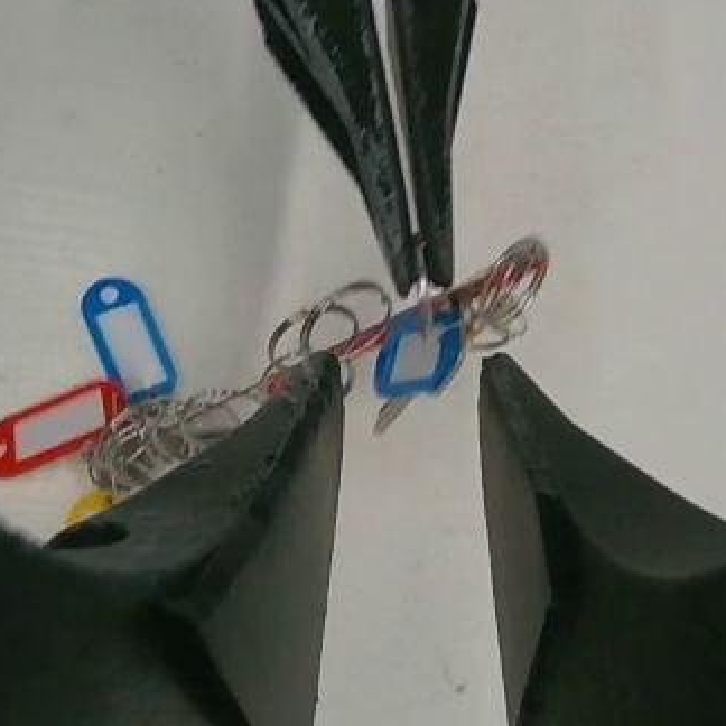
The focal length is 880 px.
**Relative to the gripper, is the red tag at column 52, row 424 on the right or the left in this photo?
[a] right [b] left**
b

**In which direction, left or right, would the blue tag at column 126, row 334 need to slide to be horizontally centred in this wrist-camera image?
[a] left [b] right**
b

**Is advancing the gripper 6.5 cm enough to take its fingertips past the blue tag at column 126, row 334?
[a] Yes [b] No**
b

